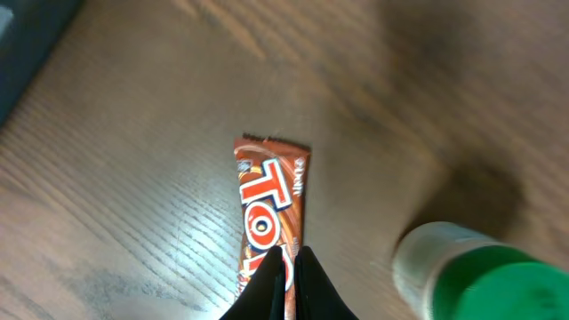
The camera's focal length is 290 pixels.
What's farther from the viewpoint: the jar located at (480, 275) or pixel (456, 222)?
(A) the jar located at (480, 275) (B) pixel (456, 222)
(B) pixel (456, 222)
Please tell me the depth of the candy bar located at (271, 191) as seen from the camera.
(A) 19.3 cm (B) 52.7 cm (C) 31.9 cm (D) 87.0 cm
(A) 19.3 cm
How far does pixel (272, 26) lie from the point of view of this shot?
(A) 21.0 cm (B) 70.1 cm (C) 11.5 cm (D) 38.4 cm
(A) 21.0 cm
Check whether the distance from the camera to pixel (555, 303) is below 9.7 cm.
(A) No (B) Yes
(A) No
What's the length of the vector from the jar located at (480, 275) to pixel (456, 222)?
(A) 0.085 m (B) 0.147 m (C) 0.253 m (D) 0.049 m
(A) 0.085 m
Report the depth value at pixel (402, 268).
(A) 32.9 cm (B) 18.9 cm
(B) 18.9 cm
